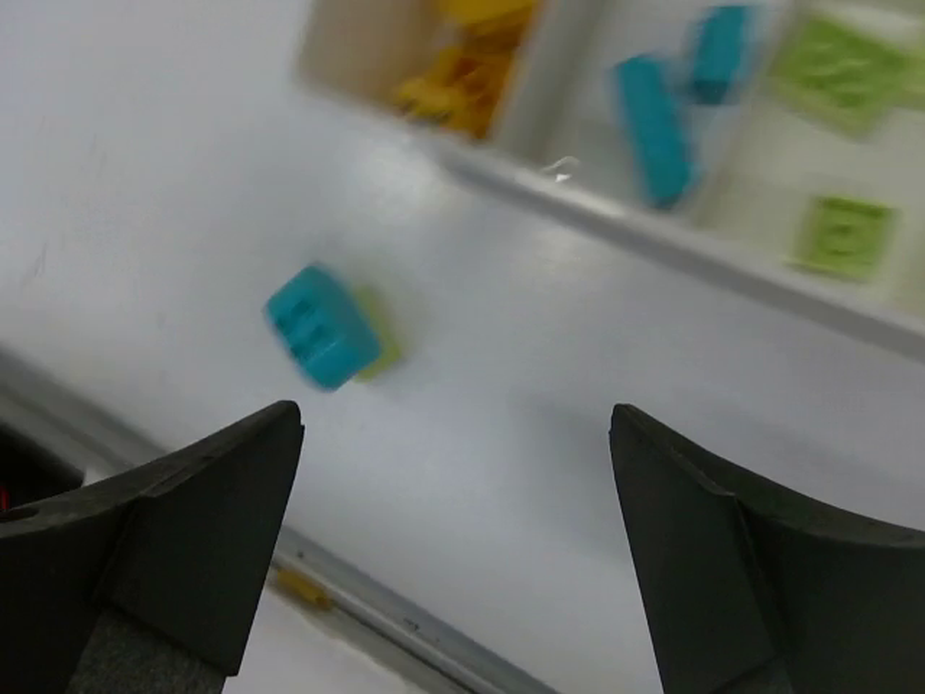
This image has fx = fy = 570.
How long is the lime green brick at (843, 75), measured along its longest visible side? Give it in centimetres.
Answer:
5.3 cm.
Can you tell how far the lime green brick at (843, 75) is from the camera? Give it in centimetres.
Answer:
23.9 cm.
